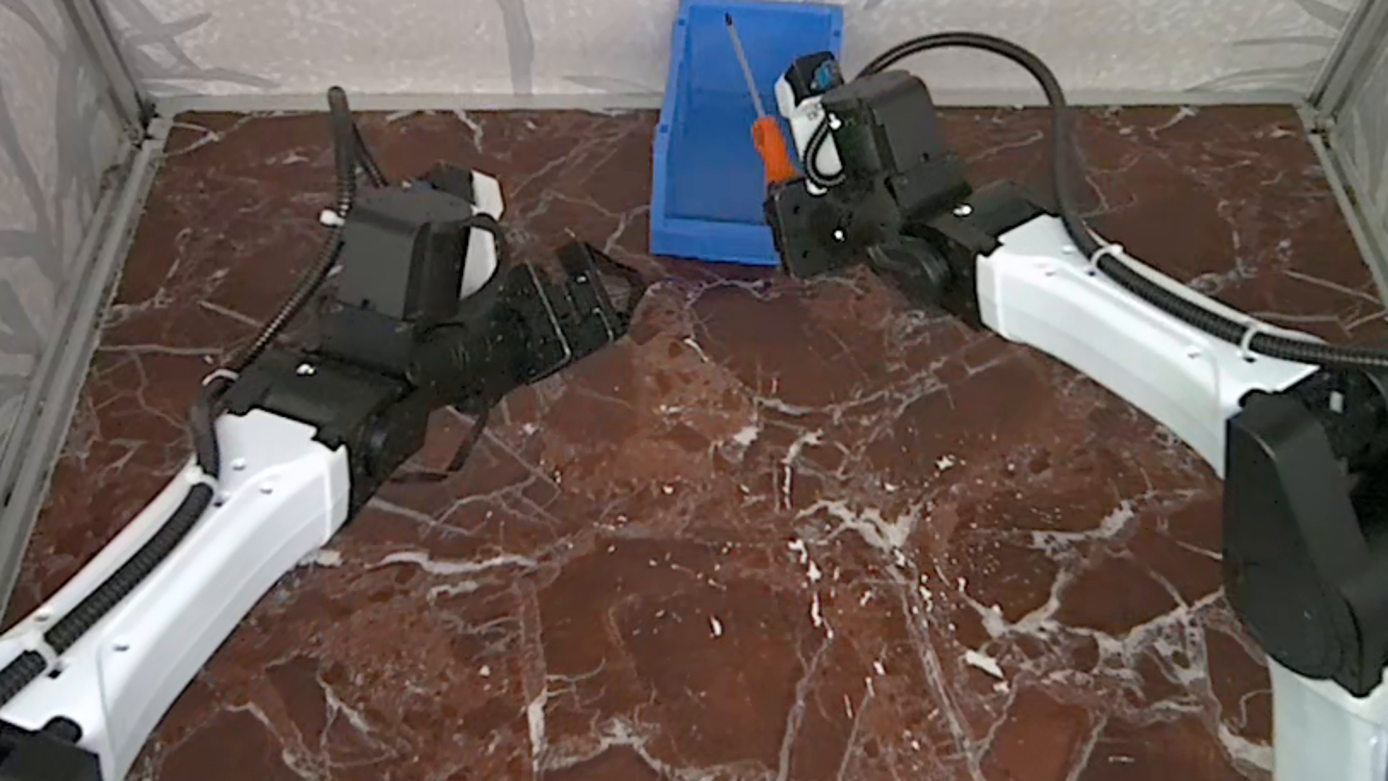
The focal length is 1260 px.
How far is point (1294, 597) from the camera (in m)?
0.53
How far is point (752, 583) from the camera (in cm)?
92.6
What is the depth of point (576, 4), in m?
1.19
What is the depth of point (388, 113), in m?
1.25
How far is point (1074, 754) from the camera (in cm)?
85.2
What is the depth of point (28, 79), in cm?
110.1
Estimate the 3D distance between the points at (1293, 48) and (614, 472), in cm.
79.4
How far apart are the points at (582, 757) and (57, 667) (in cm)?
47.2
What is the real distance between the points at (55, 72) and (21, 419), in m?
0.32
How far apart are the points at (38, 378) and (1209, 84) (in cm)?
114.5
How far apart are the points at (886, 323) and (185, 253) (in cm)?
62.0
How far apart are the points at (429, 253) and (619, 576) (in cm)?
37.6
